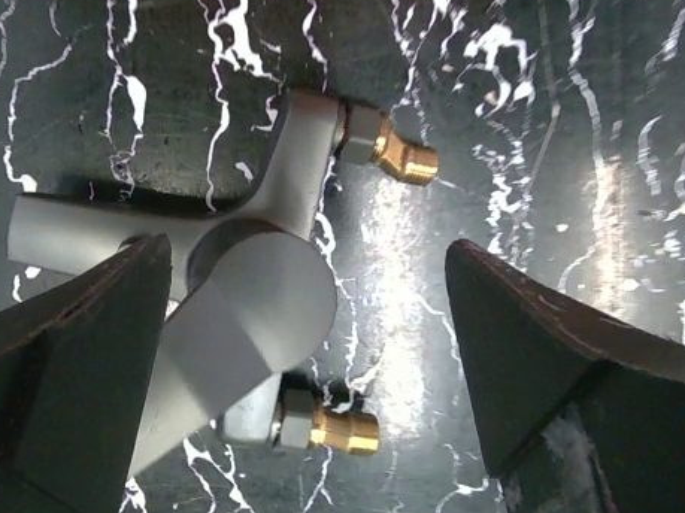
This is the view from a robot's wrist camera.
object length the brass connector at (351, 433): 0.03 m
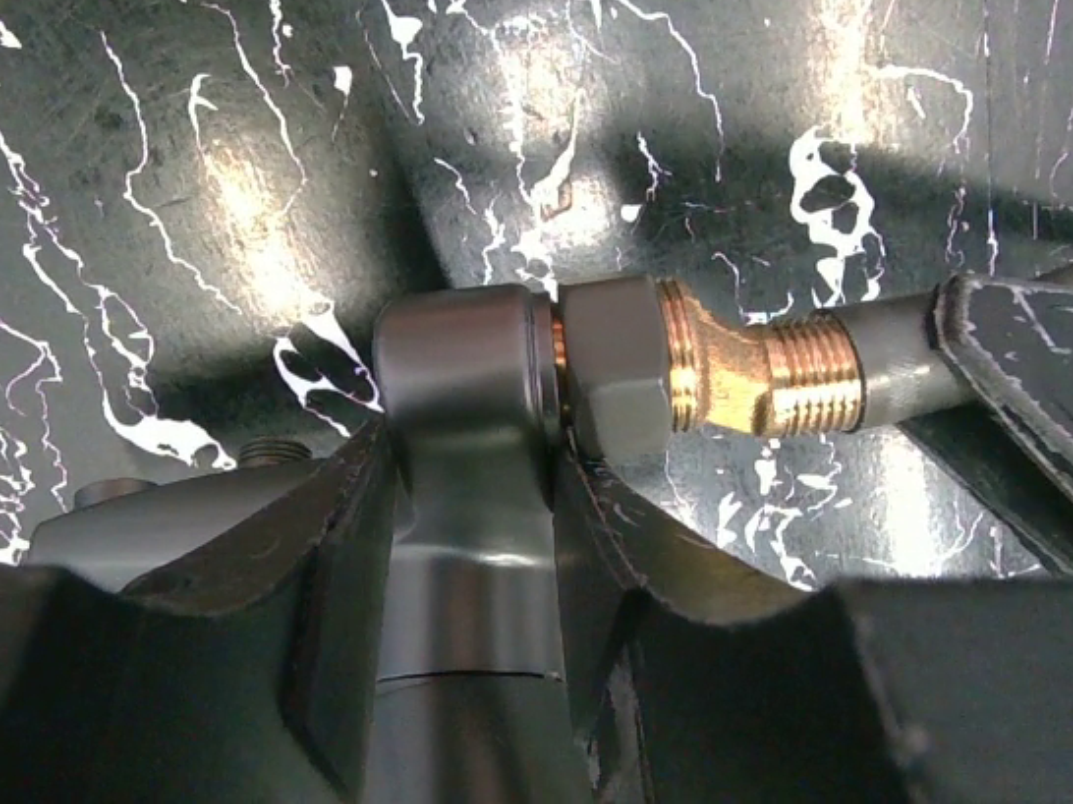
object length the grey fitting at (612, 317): 0.03 m
